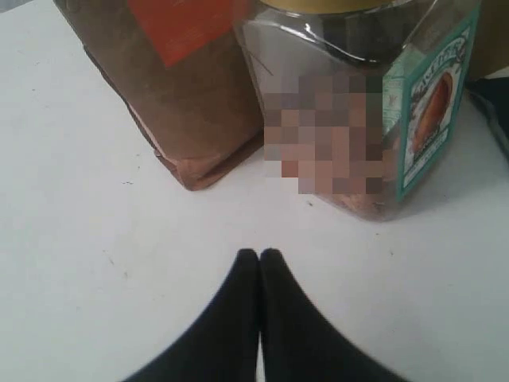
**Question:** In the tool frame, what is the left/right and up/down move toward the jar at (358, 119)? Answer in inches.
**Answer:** Right 1.8 in and up 1.3 in.

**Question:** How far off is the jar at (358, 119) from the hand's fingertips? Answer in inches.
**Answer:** About 3.6 in.

